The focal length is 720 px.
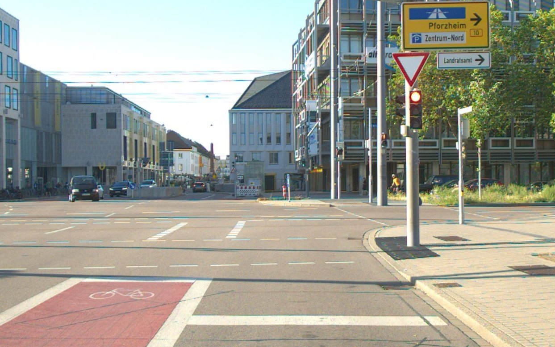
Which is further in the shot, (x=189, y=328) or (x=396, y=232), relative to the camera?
(x=396, y=232)

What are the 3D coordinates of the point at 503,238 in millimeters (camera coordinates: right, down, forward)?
(5349, 1464, 16822)

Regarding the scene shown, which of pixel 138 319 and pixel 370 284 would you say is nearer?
pixel 138 319

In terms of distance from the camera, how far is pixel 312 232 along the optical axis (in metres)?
19.4

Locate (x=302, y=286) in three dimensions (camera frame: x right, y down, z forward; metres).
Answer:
(0.35, 1.52, 10.13)

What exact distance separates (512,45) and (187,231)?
58503 millimetres

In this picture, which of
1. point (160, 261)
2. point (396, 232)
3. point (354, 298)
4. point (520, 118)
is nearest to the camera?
point (354, 298)

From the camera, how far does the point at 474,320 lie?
7.57 meters

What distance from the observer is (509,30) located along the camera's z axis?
2400 inches

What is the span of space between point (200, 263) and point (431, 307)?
534 cm

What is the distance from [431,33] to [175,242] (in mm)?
7312

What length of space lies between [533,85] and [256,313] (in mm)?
57359

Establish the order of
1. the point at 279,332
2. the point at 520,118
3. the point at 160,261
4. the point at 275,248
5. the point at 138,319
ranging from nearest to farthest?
1. the point at 279,332
2. the point at 138,319
3. the point at 160,261
4. the point at 275,248
5. the point at 520,118

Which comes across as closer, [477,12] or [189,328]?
[189,328]

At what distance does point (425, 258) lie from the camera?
1309cm

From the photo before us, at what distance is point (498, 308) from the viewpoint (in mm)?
7801

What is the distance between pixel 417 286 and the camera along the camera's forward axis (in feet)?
33.2

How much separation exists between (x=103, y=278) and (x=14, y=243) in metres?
6.67

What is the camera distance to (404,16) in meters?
15.5

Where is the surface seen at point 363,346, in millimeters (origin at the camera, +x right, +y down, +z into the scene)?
(778, 1502, 6506)

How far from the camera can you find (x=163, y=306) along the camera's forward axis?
8.59 meters

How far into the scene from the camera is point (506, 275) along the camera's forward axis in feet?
33.6

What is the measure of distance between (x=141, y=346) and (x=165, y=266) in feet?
19.0
